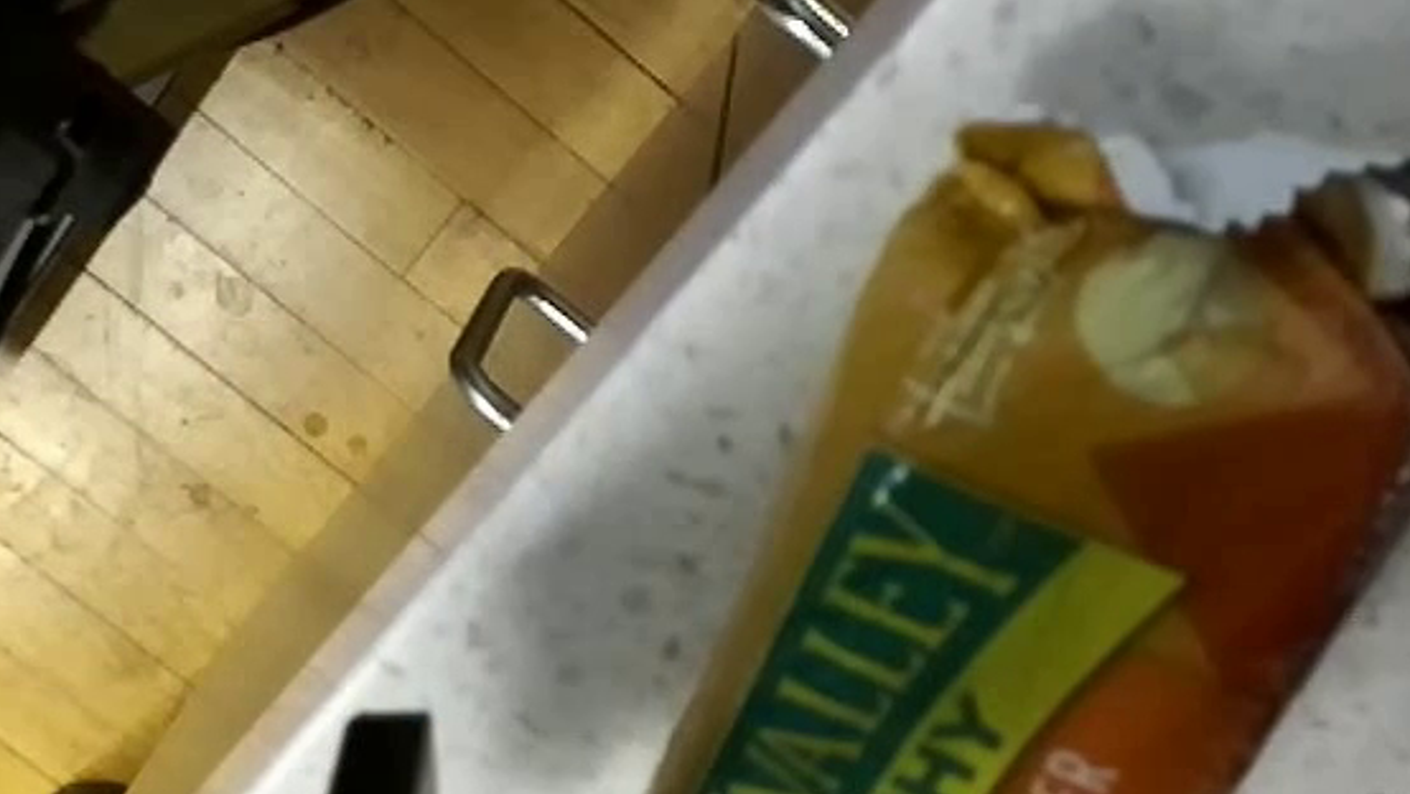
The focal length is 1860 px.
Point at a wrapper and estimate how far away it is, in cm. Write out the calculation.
Pixel: (1128, 433)
Endpoints: (793, 479), (1249, 763)
Size in the image = √((1249 − 793)² + (763 − 479)²) = 537 px
Actual size ≈ 4.0 cm
Distance = focal length × actual size / size in the image = 1860 × 4.0 / 537 = 13.9 cm
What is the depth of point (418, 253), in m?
1.057
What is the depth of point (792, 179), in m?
0.153
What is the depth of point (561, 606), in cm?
16.9
